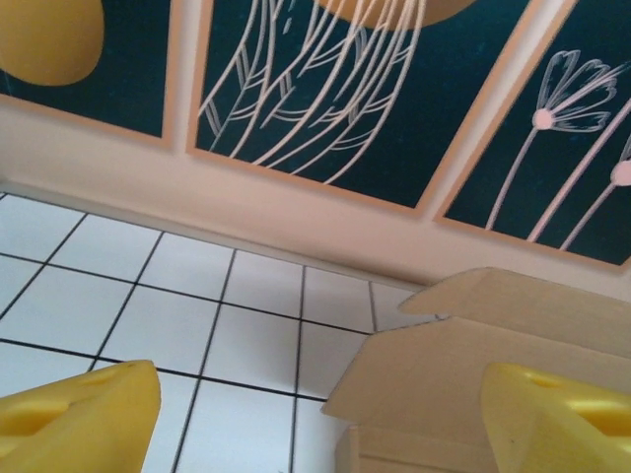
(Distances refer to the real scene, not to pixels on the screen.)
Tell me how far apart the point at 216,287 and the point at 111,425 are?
1.369ft

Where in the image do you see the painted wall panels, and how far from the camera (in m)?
(325, 89), 0.447 m

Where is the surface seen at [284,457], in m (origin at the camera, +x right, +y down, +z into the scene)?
(-0.027, 0.201, 0.355)

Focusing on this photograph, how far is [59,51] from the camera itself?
1.407ft

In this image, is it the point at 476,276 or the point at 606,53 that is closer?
the point at 476,276

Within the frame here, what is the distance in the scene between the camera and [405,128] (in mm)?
474

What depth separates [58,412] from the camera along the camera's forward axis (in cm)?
7.0

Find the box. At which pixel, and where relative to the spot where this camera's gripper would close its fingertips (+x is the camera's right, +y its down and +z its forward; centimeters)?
[463,369], offset (10.5, 5.8, 18.2)

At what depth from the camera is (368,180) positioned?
0.520 m

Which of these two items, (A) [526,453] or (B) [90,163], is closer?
(A) [526,453]

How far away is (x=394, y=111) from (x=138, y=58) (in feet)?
0.977

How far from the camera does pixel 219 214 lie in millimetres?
557

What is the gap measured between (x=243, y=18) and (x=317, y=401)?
0.409 meters

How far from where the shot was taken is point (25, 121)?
1.577 feet

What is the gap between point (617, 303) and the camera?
8.86 inches

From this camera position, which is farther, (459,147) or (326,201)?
(326,201)

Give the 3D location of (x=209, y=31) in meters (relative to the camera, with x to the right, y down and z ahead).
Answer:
(-0.111, -0.221, 0.413)

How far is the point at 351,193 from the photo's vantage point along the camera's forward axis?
1.745ft

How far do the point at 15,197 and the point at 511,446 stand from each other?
601 millimetres
